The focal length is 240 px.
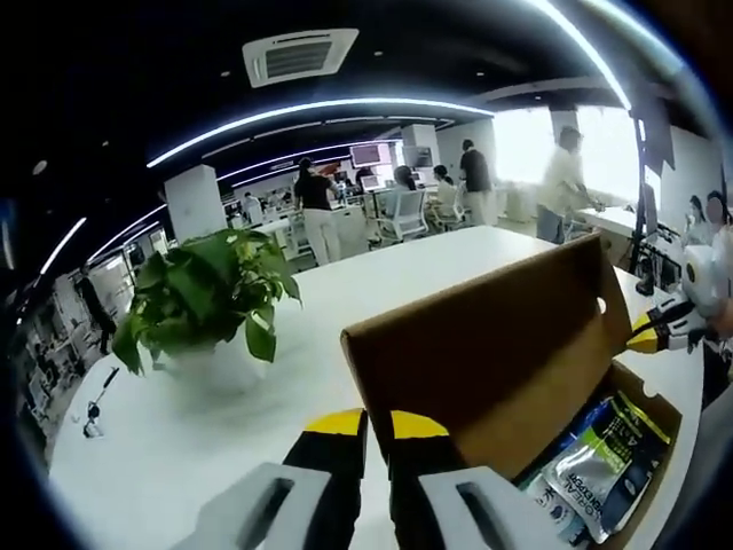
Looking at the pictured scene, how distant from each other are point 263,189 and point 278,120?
2268mm

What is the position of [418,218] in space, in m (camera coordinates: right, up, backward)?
(0.457, 0.926, -2.635)

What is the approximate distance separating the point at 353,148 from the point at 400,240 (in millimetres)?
1467

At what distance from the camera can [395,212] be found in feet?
8.055

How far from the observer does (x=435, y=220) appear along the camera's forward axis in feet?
10.121

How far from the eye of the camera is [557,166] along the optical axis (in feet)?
9.755

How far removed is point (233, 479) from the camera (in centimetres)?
22.3

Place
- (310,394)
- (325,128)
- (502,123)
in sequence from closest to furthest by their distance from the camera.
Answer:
(310,394)
(502,123)
(325,128)

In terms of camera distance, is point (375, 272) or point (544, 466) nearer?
point (544, 466)

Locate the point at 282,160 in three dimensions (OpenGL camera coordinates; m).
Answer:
(-2.414, 3.457, -4.977)

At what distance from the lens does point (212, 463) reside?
24.1 centimetres

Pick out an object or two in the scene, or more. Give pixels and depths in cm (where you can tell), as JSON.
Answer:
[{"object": "white table", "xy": [172, 447]}, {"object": "lid", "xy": [493, 344]}, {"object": "potted green plant", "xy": [207, 292], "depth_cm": 24.4}]

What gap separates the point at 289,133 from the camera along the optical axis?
406.5 cm

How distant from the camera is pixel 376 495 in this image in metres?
0.209

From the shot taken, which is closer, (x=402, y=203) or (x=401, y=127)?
(x=402, y=203)

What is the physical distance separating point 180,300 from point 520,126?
18.009 feet

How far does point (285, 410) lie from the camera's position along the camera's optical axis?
341mm

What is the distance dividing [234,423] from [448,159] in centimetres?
644.6
